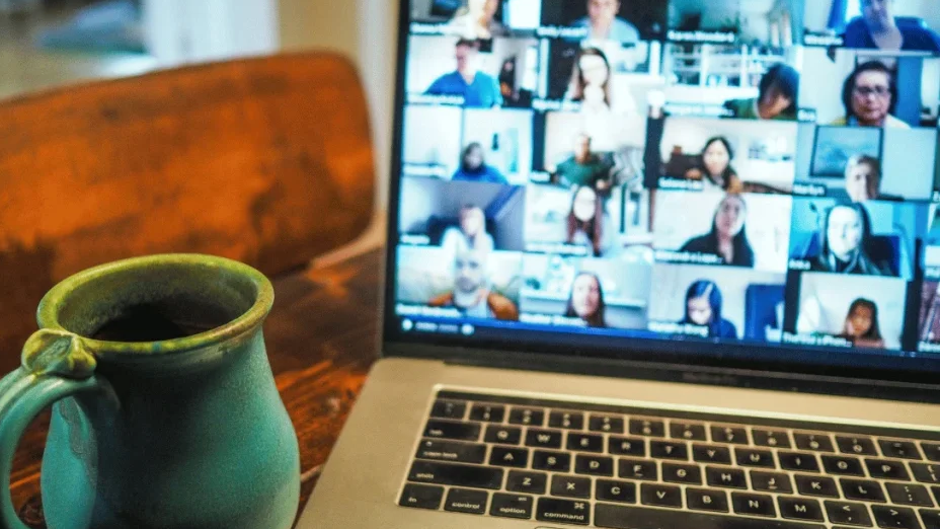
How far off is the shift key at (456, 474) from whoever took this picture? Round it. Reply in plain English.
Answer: Seen from the camera, the shift key at (456, 474) lies at a depth of 55 cm.
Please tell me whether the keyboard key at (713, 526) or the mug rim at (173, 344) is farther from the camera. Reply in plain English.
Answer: Ranking the keyboard key at (713, 526) and the mug rim at (173, 344) by depth, the farther comes out as the keyboard key.
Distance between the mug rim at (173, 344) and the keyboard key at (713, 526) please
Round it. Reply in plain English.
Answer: The segment joining the mug rim at (173, 344) and the keyboard key at (713, 526) has a length of 22 cm.
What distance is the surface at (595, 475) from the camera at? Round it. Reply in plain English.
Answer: The estimated depth of the surface at (595, 475) from the camera is 55 cm.
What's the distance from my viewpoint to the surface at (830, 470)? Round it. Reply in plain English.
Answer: Seen from the camera, the surface at (830, 470) lies at a depth of 55 cm.
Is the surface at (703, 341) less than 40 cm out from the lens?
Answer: No
